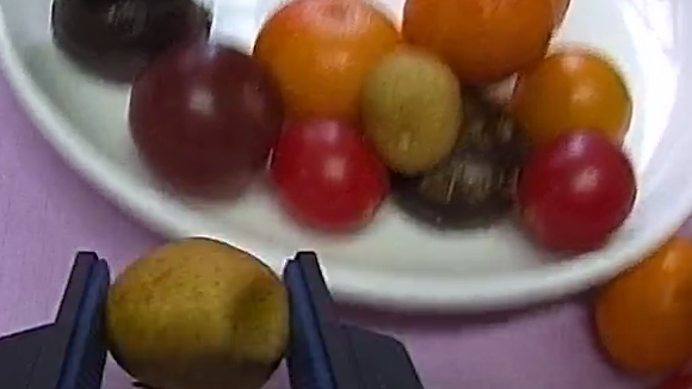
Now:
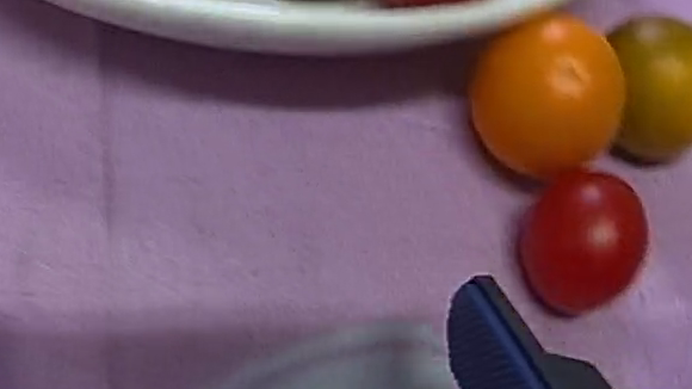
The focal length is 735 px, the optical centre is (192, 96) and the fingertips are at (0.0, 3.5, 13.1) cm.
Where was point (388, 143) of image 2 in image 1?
[527, 356]
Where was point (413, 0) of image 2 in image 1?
[558, 247]
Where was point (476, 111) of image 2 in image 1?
[601, 320]
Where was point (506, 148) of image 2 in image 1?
[627, 357]
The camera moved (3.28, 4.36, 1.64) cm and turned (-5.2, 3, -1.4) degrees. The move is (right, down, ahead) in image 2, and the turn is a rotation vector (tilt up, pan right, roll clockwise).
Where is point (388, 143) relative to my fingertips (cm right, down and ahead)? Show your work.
Match in image 1: (527, 356)
Lens distortion: too large to triangulate
Depth ≈ 16.6 cm
Right of the camera = (x - centre x) * depth / focal length = (388 - 192) * 16.6 / 735 = 4.4 cm
Down from the camera = (y - centre y) * depth / focal length = (143 - 96) * 16.6 / 735 = 1.1 cm
From the fingertips = (right, down, depth) - fingertips = (4.4, 1.1, 16.6) - (0.0, 3.5, 13.1) = (4.4, -2.4, 3.5) cm
Between the fingers? no
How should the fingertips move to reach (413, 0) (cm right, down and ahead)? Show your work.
Match in image 1: (558, 247)
Lens distortion: too large to triangulate
Depth ≈ 15.5 cm
Right of the camera ≈ 4.8 cm
Down from the camera ≈ -2.1 cm
From the fingertips = (right, down, depth) - fingertips = (4.8, -2.1, 15.5) - (0.0, 3.5, 13.1) = (4.8, -5.6, 2.4) cm
Between the fingers? no
